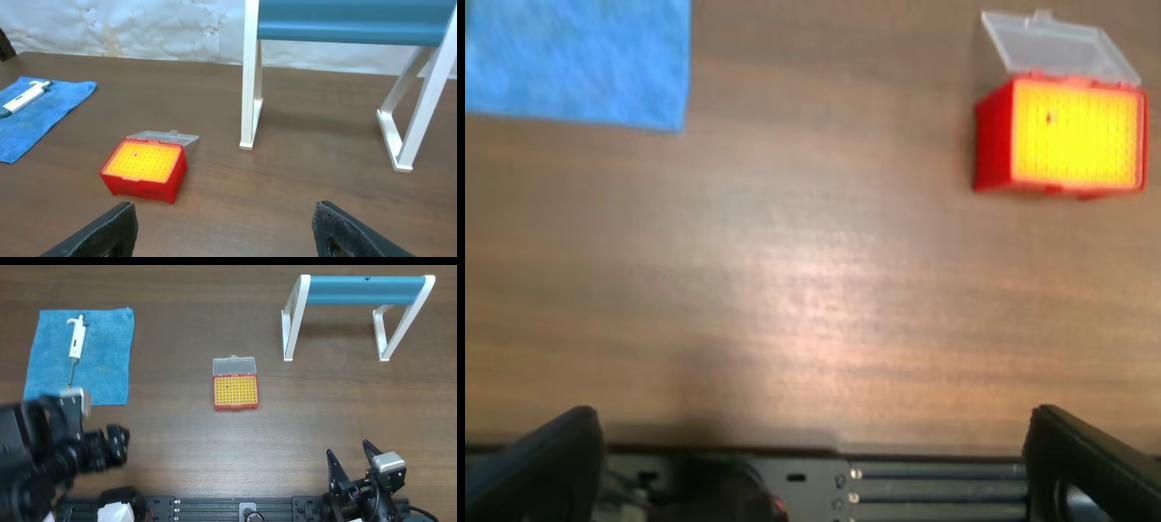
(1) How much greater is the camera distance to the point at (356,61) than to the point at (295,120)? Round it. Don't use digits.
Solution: eleven centimetres
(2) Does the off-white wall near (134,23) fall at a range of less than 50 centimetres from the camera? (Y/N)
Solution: N
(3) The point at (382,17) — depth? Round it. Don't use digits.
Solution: thirty-six centimetres
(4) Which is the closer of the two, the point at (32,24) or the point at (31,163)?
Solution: the point at (31,163)
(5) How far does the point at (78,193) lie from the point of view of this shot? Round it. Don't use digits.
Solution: forty-five centimetres
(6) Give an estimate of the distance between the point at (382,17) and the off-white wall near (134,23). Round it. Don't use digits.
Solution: sixty-seven centimetres
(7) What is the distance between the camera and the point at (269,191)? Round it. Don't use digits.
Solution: forty-three centimetres
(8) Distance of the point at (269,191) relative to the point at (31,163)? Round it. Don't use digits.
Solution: forty-eight centimetres
